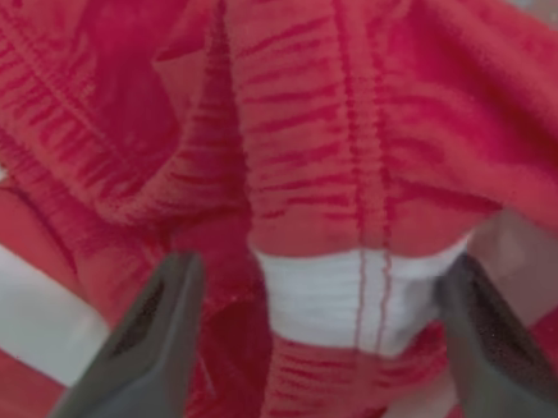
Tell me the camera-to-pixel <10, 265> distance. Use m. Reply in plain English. The z-distance from the camera to pixel <10, 265> is 0.144 m.
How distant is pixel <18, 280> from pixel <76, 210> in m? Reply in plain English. distance from pixel <76, 210> to pixel <18, 280> is roughly 0.020 m
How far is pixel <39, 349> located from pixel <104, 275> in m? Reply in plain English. Pixel <39, 349> and pixel <104, 275> are 0.022 m apart.
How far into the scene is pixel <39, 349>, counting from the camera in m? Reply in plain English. Pixel <39, 349> lies at roughly 0.140 m from the camera.
